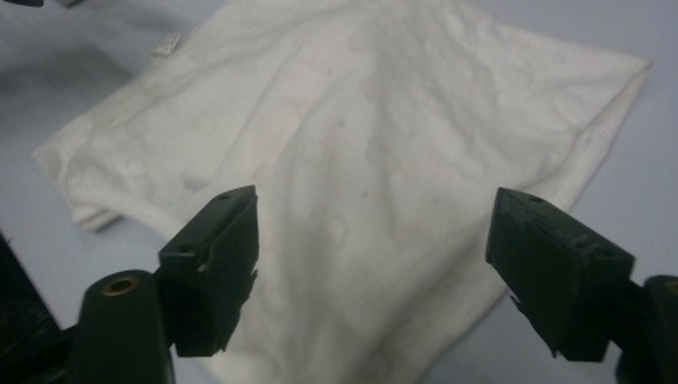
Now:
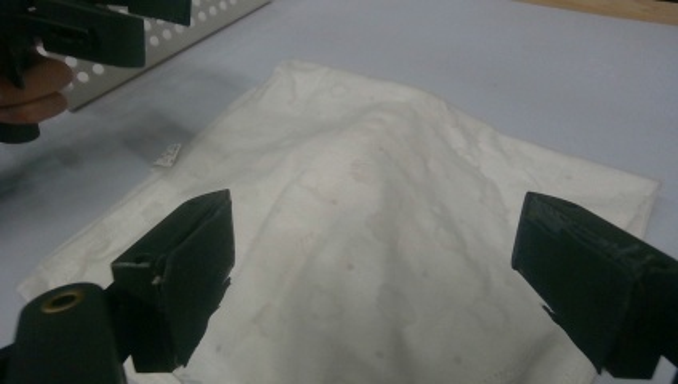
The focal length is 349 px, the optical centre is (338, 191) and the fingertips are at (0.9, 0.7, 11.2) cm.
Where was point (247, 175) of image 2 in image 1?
[245, 55]
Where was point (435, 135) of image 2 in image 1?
[434, 20]
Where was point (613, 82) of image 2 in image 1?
out of view
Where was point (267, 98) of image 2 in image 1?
out of view
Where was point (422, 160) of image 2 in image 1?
[419, 43]
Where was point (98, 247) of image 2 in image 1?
[104, 121]
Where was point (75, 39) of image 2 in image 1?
out of view
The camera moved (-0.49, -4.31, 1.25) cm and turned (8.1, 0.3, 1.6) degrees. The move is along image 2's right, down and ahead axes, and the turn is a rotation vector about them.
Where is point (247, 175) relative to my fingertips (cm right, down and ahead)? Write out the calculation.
Same point in image 1: (245, 55)
Lens distortion: small
With the camera's turn undone = (245, 55) rotated by (-8.1, -0.3, -1.6) degrees = (244, 112)
Disparity in y = 112 - 175 = -63 px
Pixels from centre = 112 - 191 = -79 px
Depth = (focal length · move down - pixels from centre · move ahead) / disparity = (349 · (-4.31) - (-79) · 1.25) / (-63) = (-1504.19 - (-98.75)) / (-63) = -1405.44 / (-63) = 22.3 cm
Right of the camera = (x - centre x) · depth / focal length = (247 - 338) · 22.3 / 349 = -5.8 cm
Down from the camera = (y - centre y) · depth / focal length = (175 - 191) · 22.3 / 349 = -1.0 cm
From the fingertips = (right, down, depth) - fingertips = (-5.8, -1.0, 22.3) - (0.9, 0.7, 11.2) = (-6.7, -1.7, 11.1) cm
If I closed now, would that point be between the fingertips? no
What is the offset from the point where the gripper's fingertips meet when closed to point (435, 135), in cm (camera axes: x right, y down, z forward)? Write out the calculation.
Same point in image 1: (434, 20)
Lens distortion: small
With the camera's turn undone = (434, 20) rotated by (-8.1, -0.3, -1.6) degrees = (423, 75)
Disparity in y = 75 - 135 = -60 px
Pixels from centre = 75 - 191 = -116 px
Depth = (focal length · move down - pixels from centre · move ahead) / disparity = (349 · (-4.31) - (-116) · 1.25) / (-60) = (-1504.19 - (-145)) / (-60) = -1359.19 / (-60) = 22.7 cm
Right of the camera = (x - centre x) · depth / focal length = (435 - 338) · 22.7 / 349 = 6.3 cm
Down from the camera = (y - centre y) · depth / focal length = (135 - 191) · 22.7 / 349 = -3.6 cm
From the fingertips = (right, down, depth) - fingertips = (6.3, -3.6, 22.7) - (0.9, 0.7, 11.2) = (5.4, -4.3, 11.5) cm
If I closed now, would that point be between the fingertips? no
